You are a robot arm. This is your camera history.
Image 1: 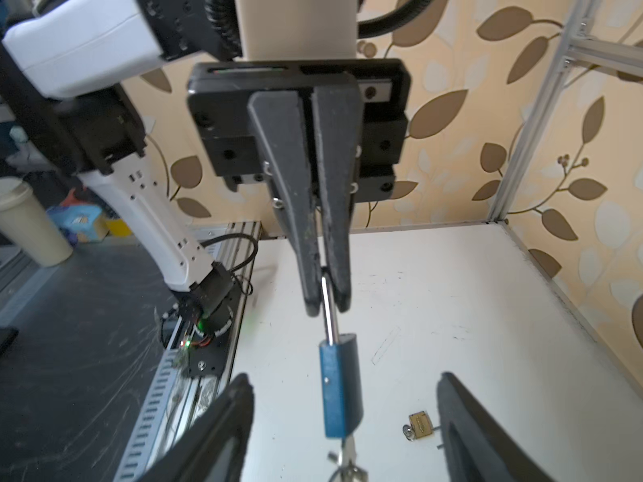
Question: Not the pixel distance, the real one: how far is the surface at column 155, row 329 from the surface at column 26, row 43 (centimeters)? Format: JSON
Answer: {"value_cm": 46.4}

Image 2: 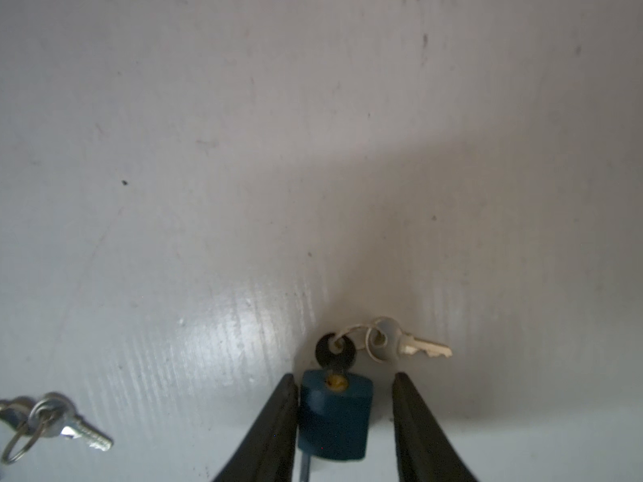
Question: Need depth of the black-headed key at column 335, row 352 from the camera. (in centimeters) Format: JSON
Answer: {"value_cm": 9.6}

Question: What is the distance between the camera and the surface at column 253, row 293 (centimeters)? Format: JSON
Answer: {"value_cm": 9.6}

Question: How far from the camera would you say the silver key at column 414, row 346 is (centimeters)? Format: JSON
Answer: {"value_cm": 9.4}

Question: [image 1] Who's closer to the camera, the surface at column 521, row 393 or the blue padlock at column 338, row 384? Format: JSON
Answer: {"value": "blue padlock at column 338, row 384"}

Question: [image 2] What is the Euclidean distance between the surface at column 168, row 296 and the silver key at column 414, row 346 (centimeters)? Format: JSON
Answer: {"value_cm": 8.7}

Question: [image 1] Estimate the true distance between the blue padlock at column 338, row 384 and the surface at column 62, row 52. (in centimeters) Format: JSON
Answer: {"value_cm": 34.9}

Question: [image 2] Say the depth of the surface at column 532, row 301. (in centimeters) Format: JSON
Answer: {"value_cm": 8.6}

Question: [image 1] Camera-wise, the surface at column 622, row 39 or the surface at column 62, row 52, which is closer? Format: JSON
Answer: {"value": "surface at column 62, row 52"}

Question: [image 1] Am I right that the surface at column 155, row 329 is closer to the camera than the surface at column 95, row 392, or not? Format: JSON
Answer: {"value": false}

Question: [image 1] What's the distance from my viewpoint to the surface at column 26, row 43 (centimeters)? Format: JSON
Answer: {"value_cm": 26.0}

